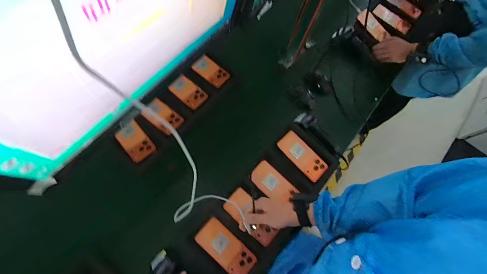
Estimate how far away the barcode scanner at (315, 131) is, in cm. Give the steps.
Opposite edges: (296, 117), (337, 151)
Real span across the view ≈ 17.8 cm
Apparent span = √((337 − 296)² + (151 − 117)²) = 53 px
Focal length ≈ 240 px
Distance = focal length × real span / apparent span = 240 × 17.8 / 53 = 80.6 cm
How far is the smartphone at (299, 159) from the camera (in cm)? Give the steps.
Opposite edges: (283, 136), (322, 175)
Real span across the view ≈ 17.3 cm
Apparent span = √((322 − 283)² + (175 − 136)²) = 55 px
Distance = focal length × real span / apparent span = 240 × 17.3 / 55 = 75.5 cm
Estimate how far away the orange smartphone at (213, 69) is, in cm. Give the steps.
Opposite edges: (197, 60), (225, 82)
Real span across the view ≈ 13.0 cm
Apparent span = √((225 − 197)² + (82 − 60)²) = 36 px
Distance = focal length × real span / apparent span = 240 × 13.0 / 36 = 86.7 cm
